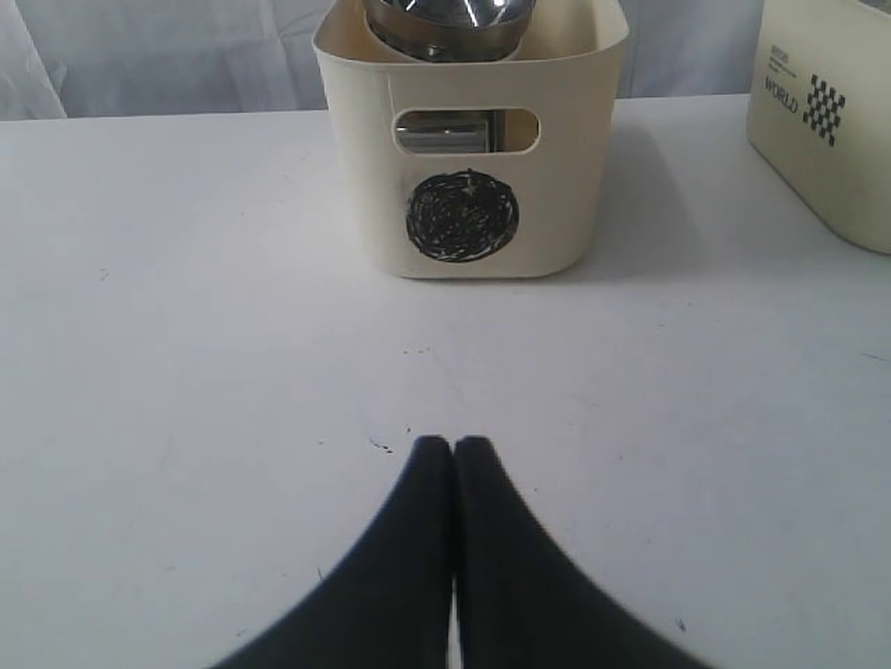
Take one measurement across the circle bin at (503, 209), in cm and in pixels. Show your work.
True size ~ 15.7 cm
Edge pixels: (336, 139), (607, 139)
Apparent size = 607 - 336 = 271 px
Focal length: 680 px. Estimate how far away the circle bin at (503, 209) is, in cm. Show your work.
Distance from the camera = focal length * true size / apparent size = 680 * 15.7 / 271 = 39.4 cm
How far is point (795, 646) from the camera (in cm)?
24.6
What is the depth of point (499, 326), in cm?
40.4
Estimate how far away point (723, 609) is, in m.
0.258
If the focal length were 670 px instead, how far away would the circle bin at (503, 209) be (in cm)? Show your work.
Distance from the camera = focal length * true size / apparent size = 670 * 15.7 / 271 = 38.8 cm
